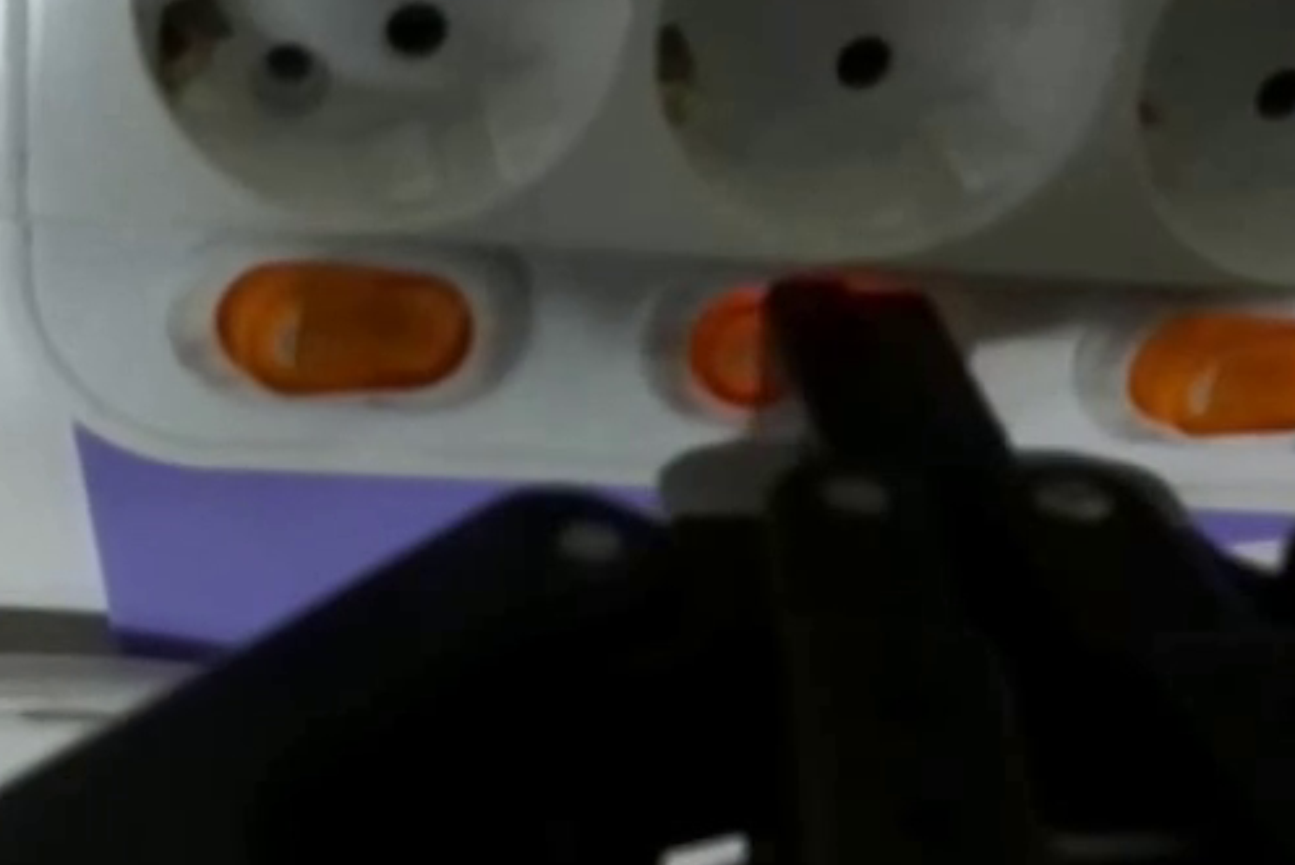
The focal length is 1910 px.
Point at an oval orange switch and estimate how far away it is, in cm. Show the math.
Location: (325, 327)
Endpoints: (215, 329), (473, 329)
Size in the image = 473 − 215 = 258 px
True size ≈ 2.2 cm
Distance from the camera = focal length × true size ÷ size in the image = 1910 × 2.2 ÷ 258 = 16.3 cm
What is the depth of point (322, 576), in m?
0.22
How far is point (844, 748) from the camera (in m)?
0.09
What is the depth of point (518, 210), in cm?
16.0
